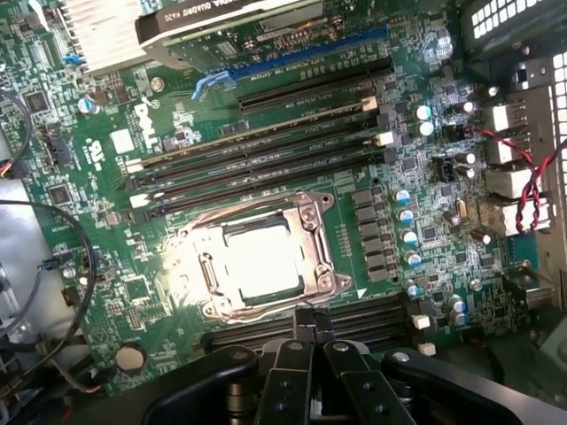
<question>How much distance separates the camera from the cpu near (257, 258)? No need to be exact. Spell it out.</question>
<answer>Nine inches</answer>
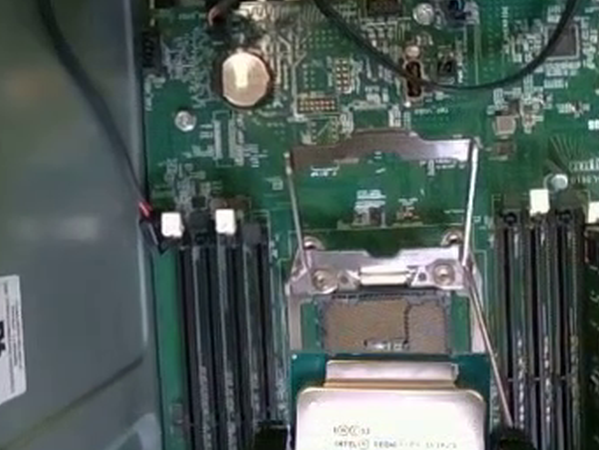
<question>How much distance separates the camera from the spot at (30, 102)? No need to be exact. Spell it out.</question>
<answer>Seven inches</answer>
